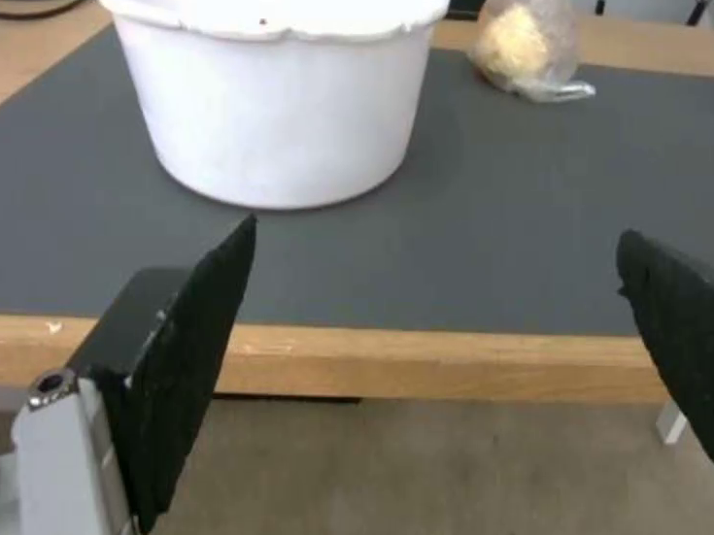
- Find the depth of the point at (286,39). In cm, please.
- about 23.7 centimeters
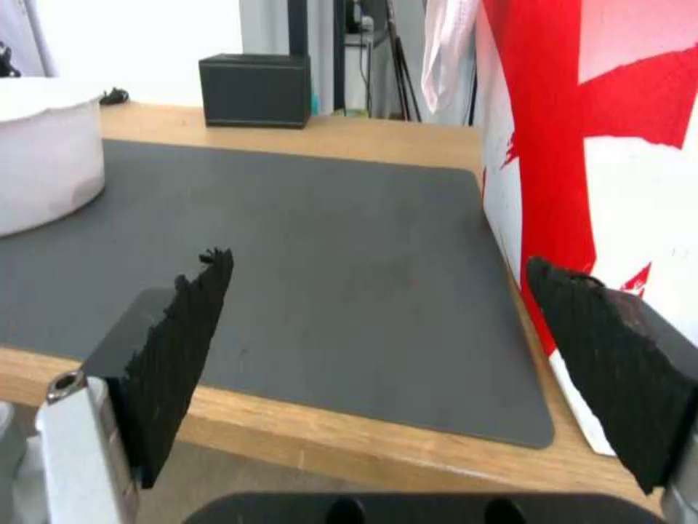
- Find the depth of the point at (533,276). In cm, please.
- about 11.8 centimeters
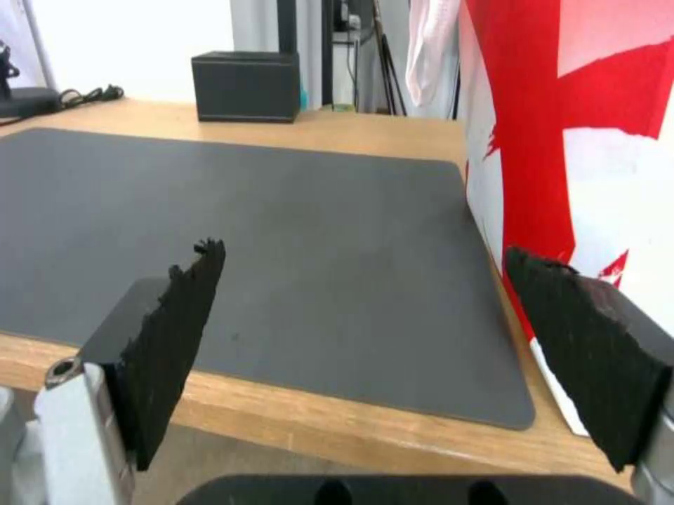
- Find the depth of the point at (413,389). In cm, please.
- about 23.7 centimeters
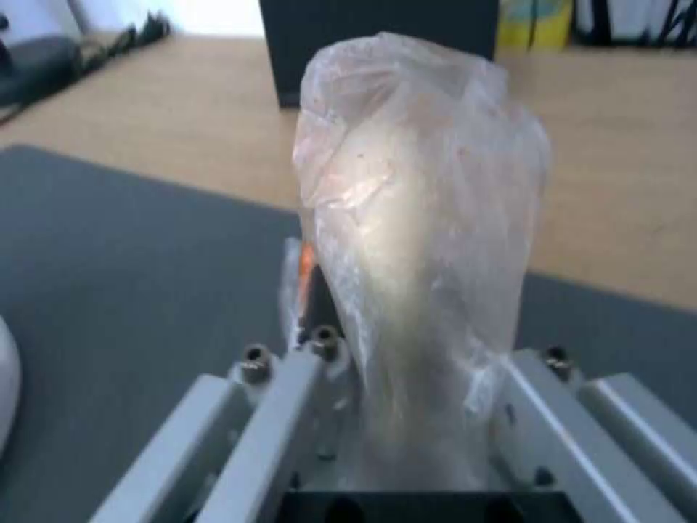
- Find the depth of the point at (666,120). In cm, please.
- about 26.8 centimeters
